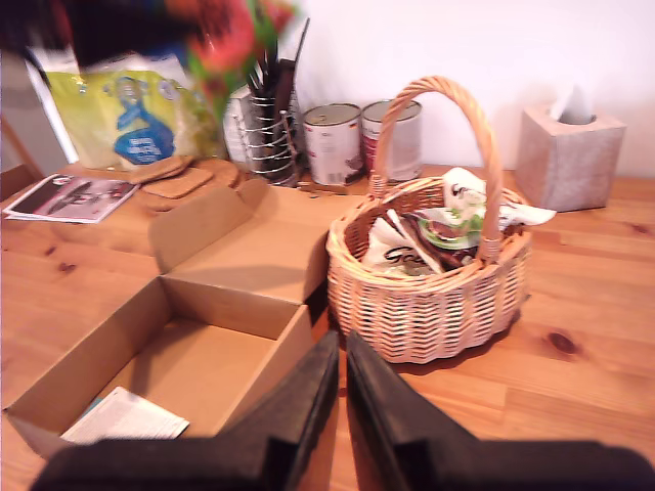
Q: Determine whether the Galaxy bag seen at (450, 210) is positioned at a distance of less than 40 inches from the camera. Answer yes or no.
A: Yes.
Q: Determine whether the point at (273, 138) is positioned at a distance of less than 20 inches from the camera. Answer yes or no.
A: No.
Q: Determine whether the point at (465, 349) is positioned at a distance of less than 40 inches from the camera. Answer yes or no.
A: Yes.
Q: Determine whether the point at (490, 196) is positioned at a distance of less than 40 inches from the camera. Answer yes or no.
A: Yes.
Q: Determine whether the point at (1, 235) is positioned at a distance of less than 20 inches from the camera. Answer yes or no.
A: No.
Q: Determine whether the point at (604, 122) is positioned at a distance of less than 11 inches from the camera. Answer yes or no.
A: No.
